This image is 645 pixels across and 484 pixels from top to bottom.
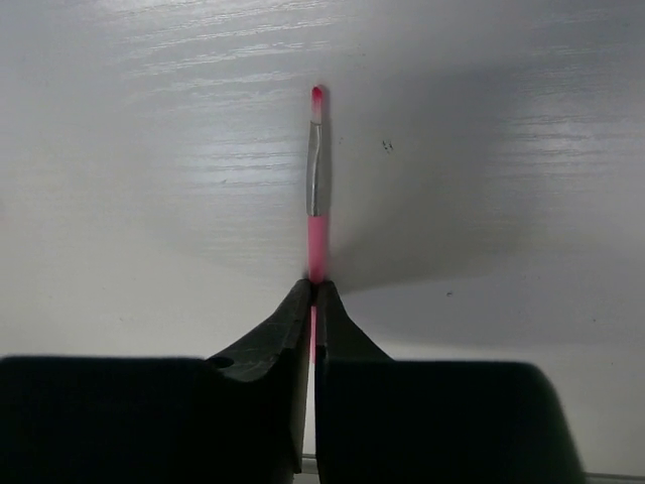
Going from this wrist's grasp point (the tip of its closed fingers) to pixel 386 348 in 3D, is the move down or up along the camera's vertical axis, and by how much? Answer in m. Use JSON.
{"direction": "down", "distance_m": 0.027}

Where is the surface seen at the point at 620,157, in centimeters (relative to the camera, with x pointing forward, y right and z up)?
(10.6, 7.8, 2.2)

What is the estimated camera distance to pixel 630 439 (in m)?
0.185

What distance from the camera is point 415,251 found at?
134 millimetres

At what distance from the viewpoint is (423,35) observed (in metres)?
0.094

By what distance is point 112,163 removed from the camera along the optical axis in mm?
127

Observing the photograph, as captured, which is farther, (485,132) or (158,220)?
(158,220)

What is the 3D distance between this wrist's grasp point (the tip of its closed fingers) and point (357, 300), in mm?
17

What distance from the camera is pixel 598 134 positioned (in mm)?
103

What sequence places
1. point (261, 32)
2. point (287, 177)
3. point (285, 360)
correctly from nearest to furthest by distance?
point (285, 360) → point (261, 32) → point (287, 177)

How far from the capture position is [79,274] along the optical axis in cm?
16.2

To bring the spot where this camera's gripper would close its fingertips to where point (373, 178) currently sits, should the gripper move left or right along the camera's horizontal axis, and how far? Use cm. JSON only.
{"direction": "right", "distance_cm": 1.8}

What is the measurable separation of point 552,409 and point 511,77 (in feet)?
0.293

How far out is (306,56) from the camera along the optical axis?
0.100 meters

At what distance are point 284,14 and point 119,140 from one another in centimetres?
6.5

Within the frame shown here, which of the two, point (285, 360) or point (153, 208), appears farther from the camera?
point (153, 208)

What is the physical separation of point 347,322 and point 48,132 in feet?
0.360

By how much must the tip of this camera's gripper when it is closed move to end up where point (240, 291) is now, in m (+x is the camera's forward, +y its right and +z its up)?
(0.007, -0.030, -0.002)

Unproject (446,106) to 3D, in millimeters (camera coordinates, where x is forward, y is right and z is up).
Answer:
(104, 30, 35)

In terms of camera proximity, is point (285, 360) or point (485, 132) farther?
point (485, 132)

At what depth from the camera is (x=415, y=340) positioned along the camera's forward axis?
16.1 cm

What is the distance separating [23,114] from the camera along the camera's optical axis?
120 millimetres

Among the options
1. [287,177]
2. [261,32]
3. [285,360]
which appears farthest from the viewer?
[287,177]

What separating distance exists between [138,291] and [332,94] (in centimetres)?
11.7

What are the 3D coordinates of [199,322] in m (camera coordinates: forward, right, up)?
(0.171, -0.057, -0.036)
